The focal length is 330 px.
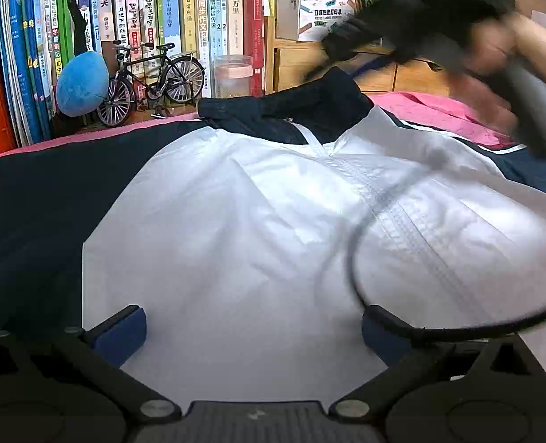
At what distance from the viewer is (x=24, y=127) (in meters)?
0.319

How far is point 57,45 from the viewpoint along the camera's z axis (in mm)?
300

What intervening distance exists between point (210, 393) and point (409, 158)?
25.6 centimetres

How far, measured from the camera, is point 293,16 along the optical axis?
42.4 cm

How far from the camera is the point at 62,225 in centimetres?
17.7

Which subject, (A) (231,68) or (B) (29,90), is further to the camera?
(A) (231,68)

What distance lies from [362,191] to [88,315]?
190 mm

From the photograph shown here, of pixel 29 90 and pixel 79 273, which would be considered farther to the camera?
pixel 29 90

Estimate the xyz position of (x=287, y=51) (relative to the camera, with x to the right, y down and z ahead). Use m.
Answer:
(0.024, -0.247, 0.438)

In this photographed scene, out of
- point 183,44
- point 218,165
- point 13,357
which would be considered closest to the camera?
point 13,357

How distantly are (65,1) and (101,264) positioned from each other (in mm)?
353

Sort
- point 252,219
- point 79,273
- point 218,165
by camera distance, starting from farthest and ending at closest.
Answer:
point 218,165
point 252,219
point 79,273

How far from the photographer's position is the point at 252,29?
417 millimetres

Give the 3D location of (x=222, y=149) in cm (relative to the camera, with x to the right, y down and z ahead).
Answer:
(-4.2, -6.0, 26.9)

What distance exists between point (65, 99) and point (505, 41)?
416mm

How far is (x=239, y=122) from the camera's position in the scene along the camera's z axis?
0.306m

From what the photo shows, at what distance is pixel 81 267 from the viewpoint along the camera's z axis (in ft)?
0.521

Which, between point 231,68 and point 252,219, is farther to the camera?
point 231,68

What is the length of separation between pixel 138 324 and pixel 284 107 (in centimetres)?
29.7

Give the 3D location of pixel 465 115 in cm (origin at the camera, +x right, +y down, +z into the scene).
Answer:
(34.2, -18.8, 49.5)

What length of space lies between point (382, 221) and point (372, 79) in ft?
1.361

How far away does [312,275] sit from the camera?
16.7 cm

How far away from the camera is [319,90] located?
0.350 meters
